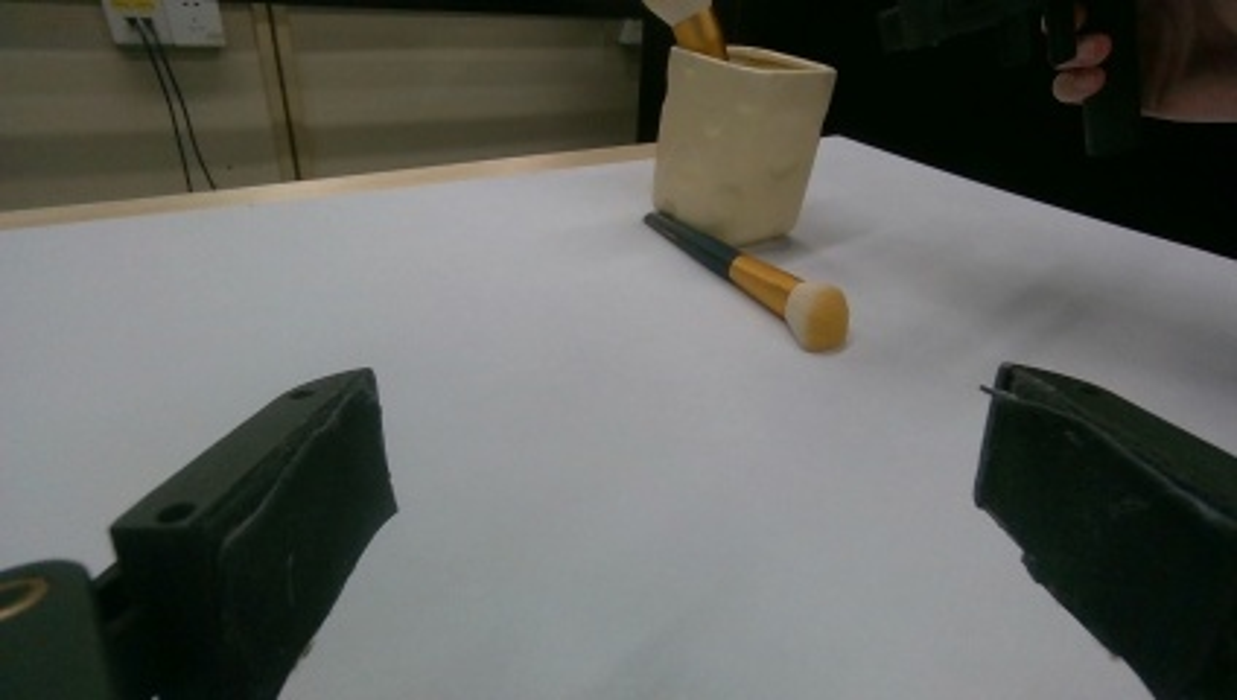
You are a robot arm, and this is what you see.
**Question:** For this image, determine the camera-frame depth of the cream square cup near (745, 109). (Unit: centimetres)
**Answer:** 35.3

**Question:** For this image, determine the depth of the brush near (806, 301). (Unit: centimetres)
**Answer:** 31.2

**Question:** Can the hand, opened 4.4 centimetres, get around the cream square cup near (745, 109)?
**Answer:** no

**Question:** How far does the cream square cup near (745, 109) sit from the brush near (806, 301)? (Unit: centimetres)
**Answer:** 12.0

